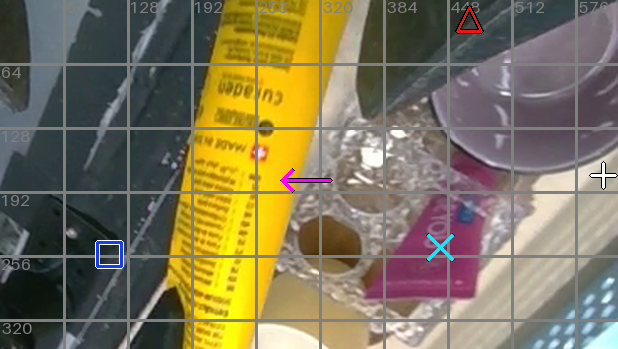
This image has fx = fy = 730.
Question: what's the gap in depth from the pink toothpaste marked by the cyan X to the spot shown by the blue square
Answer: The gap is 236 mm.

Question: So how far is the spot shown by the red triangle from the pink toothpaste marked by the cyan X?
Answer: Somewhere around 247 mm.

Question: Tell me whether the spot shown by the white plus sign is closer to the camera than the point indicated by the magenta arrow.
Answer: no

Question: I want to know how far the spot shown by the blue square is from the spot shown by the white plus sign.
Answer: I get 355 mm.

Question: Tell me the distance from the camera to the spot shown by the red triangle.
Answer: 102 mm or so.

